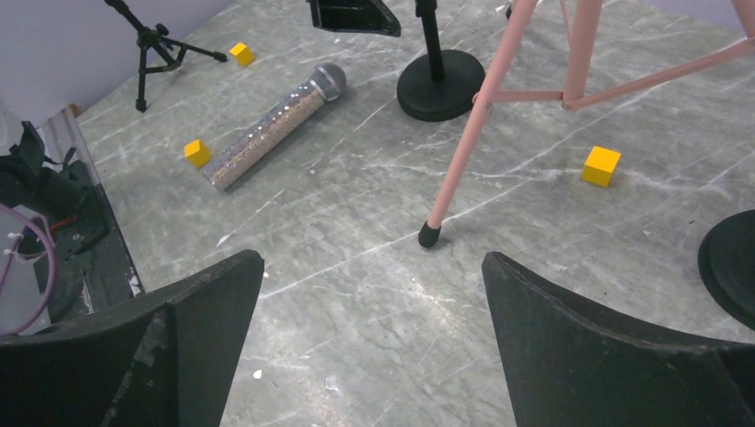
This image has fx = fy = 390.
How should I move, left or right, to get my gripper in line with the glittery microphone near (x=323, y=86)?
Left
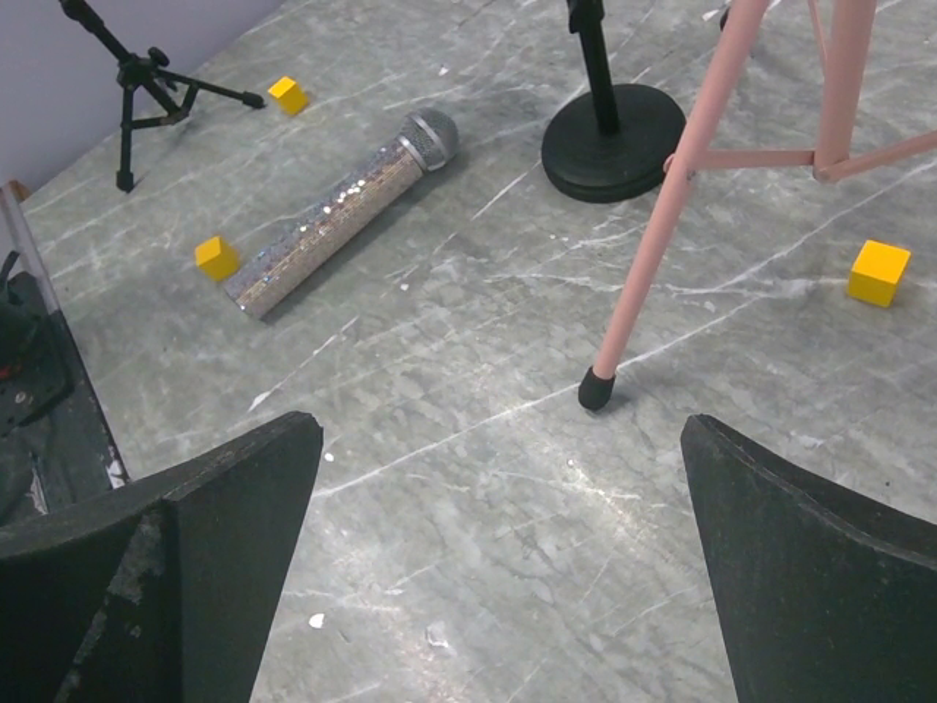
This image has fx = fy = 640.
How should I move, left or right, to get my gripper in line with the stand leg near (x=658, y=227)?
Right
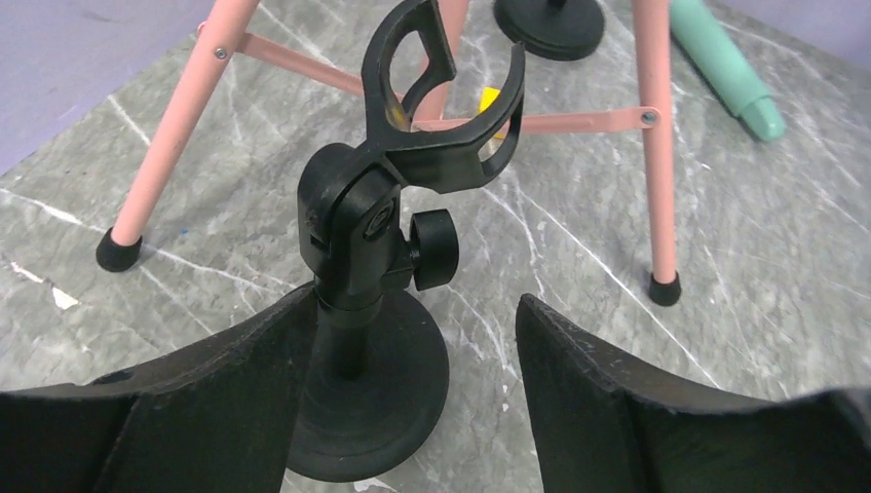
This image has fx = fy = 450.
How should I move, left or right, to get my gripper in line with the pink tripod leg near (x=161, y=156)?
Left
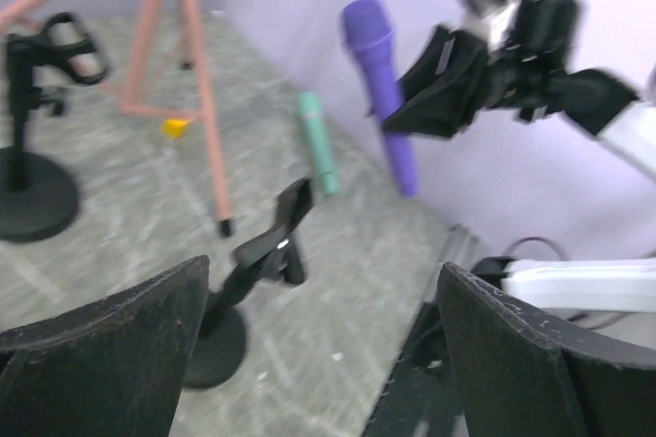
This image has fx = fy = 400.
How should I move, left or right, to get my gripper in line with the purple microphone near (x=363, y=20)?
Right
